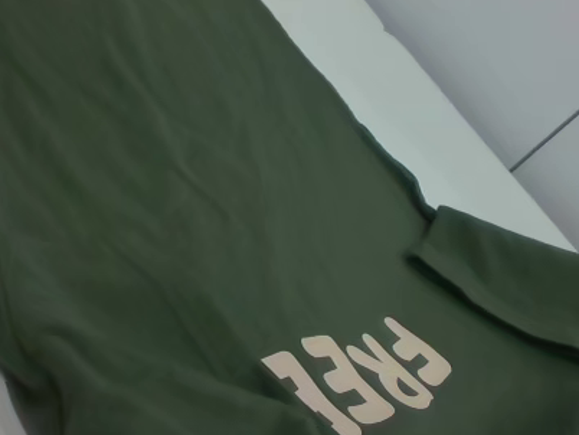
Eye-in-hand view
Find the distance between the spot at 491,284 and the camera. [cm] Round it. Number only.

61

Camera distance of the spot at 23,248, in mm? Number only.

318

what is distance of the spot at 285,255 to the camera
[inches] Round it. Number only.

18

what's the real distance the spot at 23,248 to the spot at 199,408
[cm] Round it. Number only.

9

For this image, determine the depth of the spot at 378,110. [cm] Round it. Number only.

78

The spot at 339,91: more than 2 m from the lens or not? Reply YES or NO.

NO.

